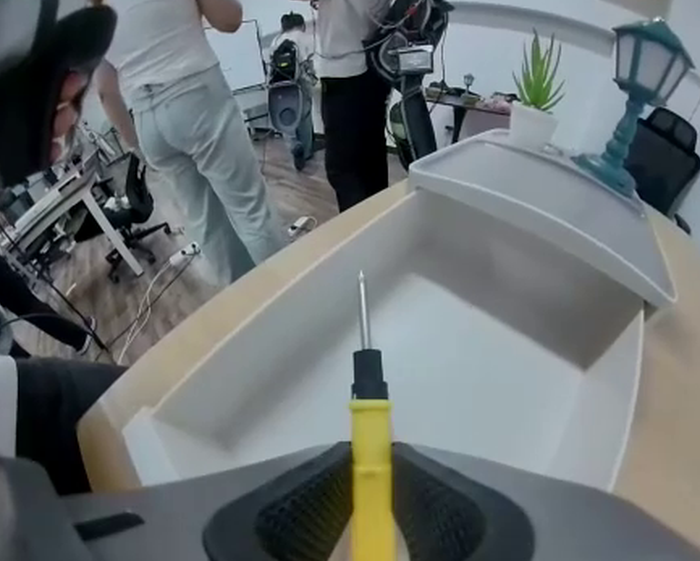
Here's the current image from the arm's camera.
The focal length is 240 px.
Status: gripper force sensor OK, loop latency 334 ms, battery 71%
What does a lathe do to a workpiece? A lathe spins the workpiece while a cutting tool shapes it.
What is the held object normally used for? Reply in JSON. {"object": "screwdriver", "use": "turning screws to tighten or loosen them"}
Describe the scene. A gripper holds a yellow-handled tool over an open white container on a light wooden table, with a plant and a green lamp at the far end. Several people stand in the room behind, which has a wooden floor, desks, office chairs and loose cables.
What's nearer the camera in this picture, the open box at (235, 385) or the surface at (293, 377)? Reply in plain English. It looks like the open box at (235, 385) is nearer.
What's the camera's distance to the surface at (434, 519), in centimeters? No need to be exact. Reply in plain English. It's about 6 cm away.
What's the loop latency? 334 ms
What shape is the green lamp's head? It is shaped like a lantern with angled panels that narrow toward the bottom.
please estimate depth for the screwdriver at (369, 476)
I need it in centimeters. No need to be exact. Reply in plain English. 9 cm.
